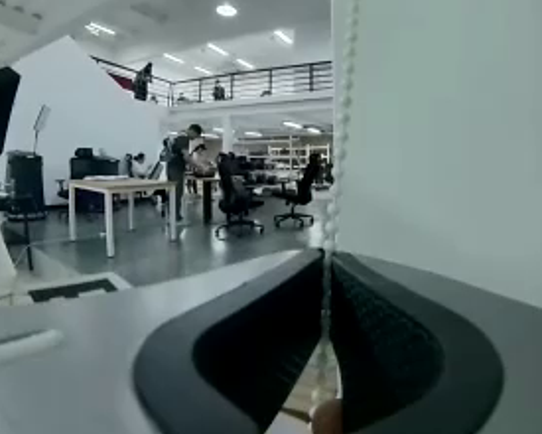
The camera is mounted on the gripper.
Compute the norm of the vector from the spot at pixel (x=235, y=212) to the spot at pixel (x=77, y=148). Give it in m. Round it. Number only.
2.5

camera to the spot at pixel (x=77, y=148) distance pls
Give it in m. Round it. Number only.
4.1

What's the camera depth reading for the spot at pixel (x=235, y=212) (m)? Round it. Number only.
3.9

What depth would a depth sensor at the camera report for the spot at pixel (x=148, y=48) (m)? Round it. Number only.
4.2

I want to know how far the spot at pixel (x=121, y=48) is from the spot at pixel (x=148, y=48). Give it in m. Round it. Number only.
0.6

Give me the depth of the spot at pixel (x=121, y=48). Give it in m. Round it. Number only.
4.3

